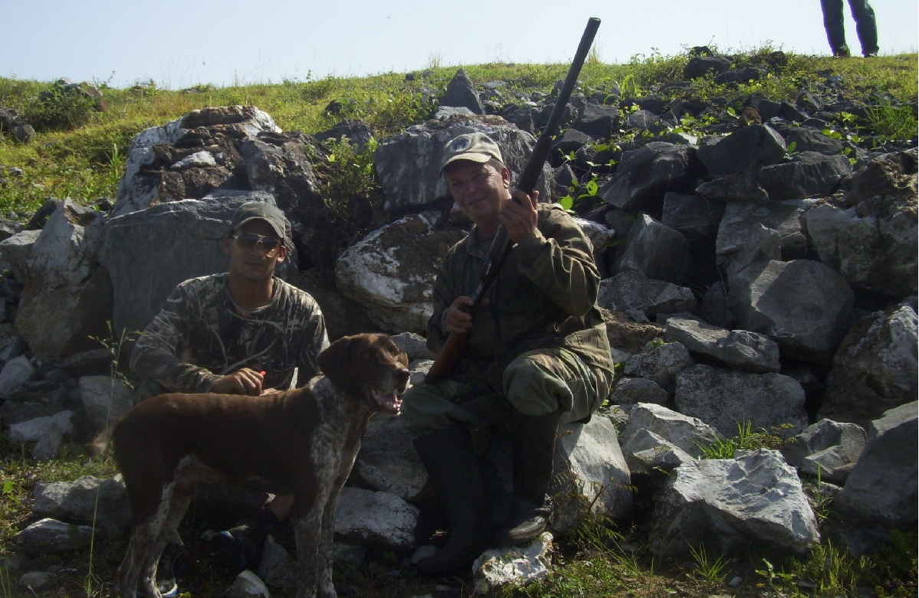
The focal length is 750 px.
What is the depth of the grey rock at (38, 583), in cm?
392.4
